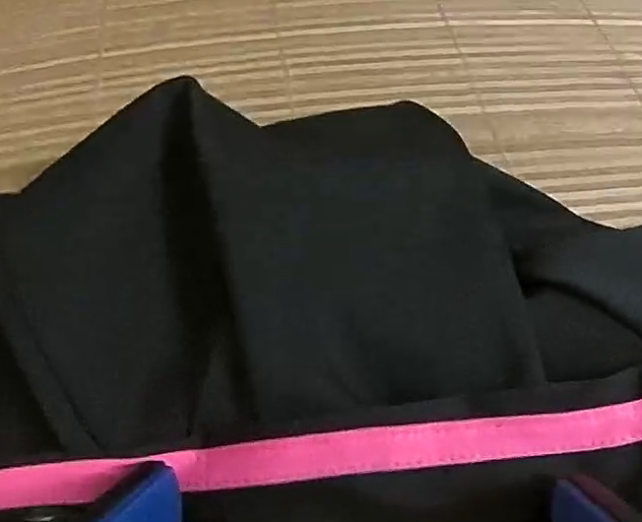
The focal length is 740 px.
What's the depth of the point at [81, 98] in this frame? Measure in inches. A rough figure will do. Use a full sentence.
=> The camera is separated from the point at [81, 98] by 9 in.
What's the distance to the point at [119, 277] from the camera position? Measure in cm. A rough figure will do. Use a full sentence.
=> Seen from the camera, the point at [119, 277] lies at a depth of 17 cm.
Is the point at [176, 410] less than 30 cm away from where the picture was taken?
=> Yep
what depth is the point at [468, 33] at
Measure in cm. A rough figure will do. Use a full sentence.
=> The range from the camera to the point at [468, 33] is 25 cm.
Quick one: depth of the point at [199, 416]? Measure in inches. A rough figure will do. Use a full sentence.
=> The camera is separated from the point at [199, 416] by 6 in.
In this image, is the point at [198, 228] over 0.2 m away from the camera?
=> Nope
